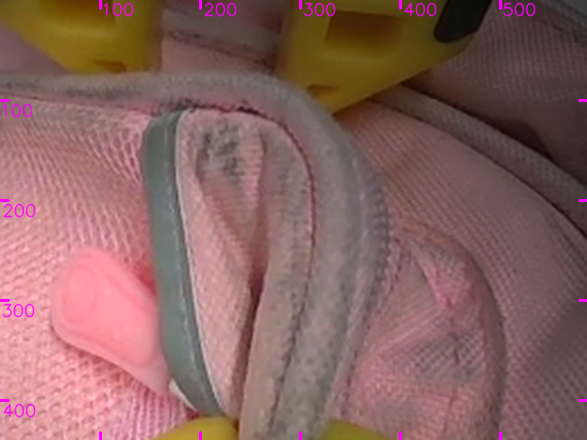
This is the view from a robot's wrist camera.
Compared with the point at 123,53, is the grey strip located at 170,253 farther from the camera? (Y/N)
N.

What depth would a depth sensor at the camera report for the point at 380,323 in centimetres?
10.8cm.

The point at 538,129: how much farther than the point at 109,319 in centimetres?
2.3cm.

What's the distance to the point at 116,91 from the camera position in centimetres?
12.3cm.

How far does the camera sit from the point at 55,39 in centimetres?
13.0cm.

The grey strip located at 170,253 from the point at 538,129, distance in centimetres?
6.3cm.

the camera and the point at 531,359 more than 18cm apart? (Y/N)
N.

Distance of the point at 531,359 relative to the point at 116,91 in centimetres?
6.5cm.

